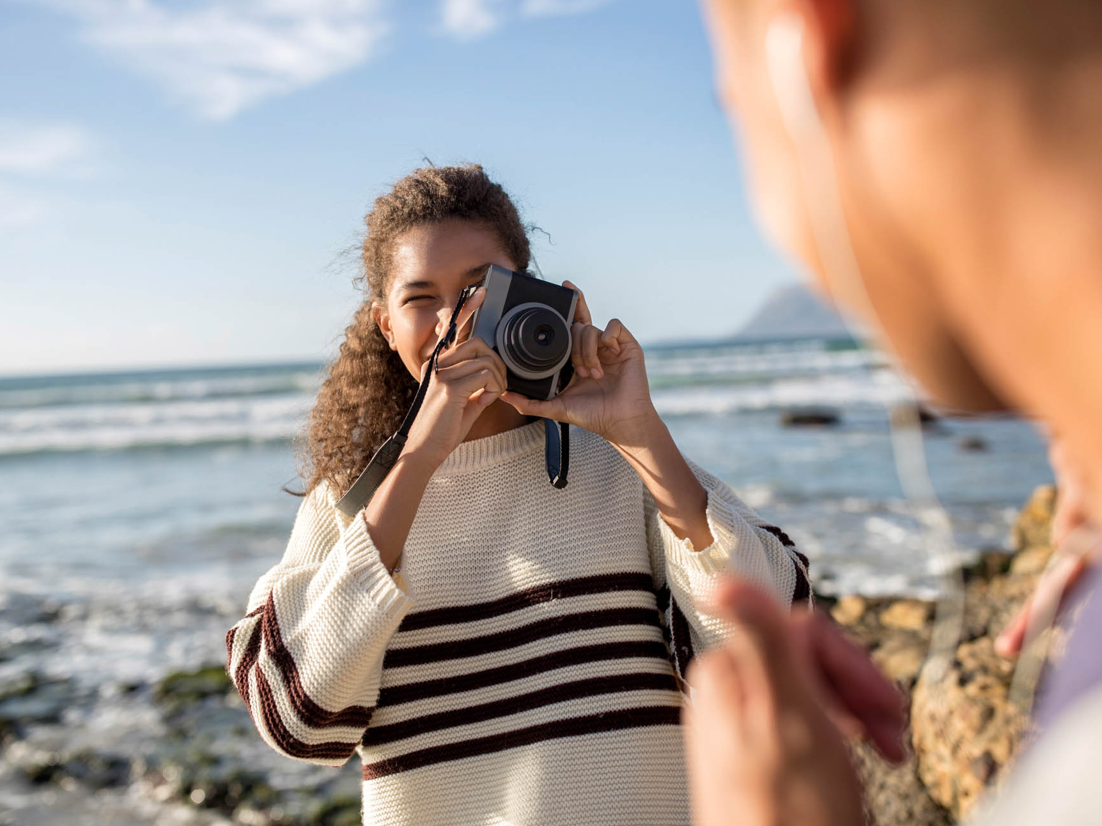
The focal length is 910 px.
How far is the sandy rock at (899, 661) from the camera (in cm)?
402.3
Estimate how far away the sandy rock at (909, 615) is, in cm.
462.9
